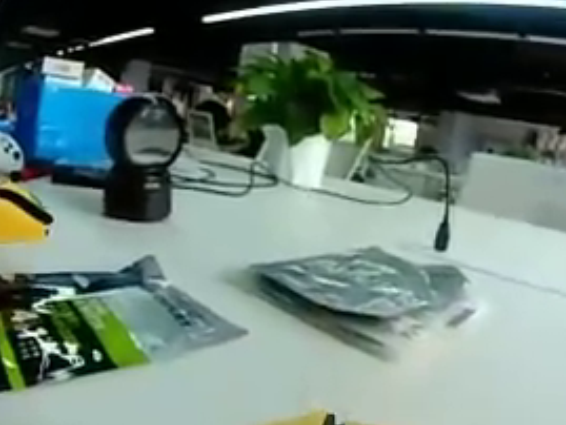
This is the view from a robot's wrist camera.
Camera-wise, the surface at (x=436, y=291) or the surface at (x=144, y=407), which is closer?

Should be the surface at (x=144, y=407).

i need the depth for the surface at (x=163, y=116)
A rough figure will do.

About 471 millimeters from the camera.

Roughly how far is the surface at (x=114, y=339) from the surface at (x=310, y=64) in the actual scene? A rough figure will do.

About 847 millimeters, straight-line.

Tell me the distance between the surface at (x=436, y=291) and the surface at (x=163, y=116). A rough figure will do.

Estimated: 334 millimeters.

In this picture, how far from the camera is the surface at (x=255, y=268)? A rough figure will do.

329 millimeters or so.

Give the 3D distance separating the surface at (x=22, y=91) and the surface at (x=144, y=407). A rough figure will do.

797 millimeters or so.

